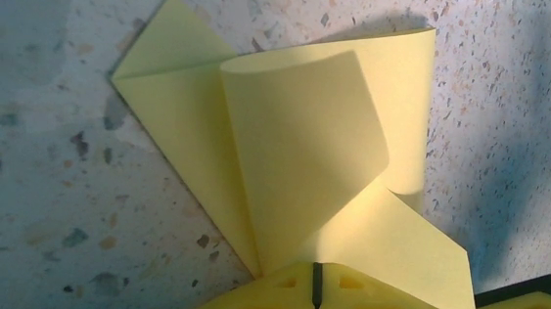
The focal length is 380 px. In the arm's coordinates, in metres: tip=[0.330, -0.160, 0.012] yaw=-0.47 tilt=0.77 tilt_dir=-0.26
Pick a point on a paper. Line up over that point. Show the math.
Paper: pixel (297, 144)
Where the gripper would land: (308, 277)
Error right in the image ≈ -0.007 m
Error up in the image ≈ 0.038 m
Image right, in the arm's axes = (cos(yaw), sin(yaw)) = (cos(-0.47), sin(-0.47)) = (0.892, -0.453)
Image up, in the arm's axes = (-sin(yaw), cos(yaw)) = (0.453, 0.892)
Move = error right · image right + error up · image up = -0.007 · (0.892, -0.453) + 0.038 · (0.453, 0.892) = (0.011, 0.037) m
Goal = tip + move = (0.330, -0.160) + (0.011, 0.037) = (0.341, -0.123) m
Length of the move = √(0.011² + 0.037²) = 0.039 m
Already lined up (within 0.02 m)? 0.039 ≥ 0.02, so no
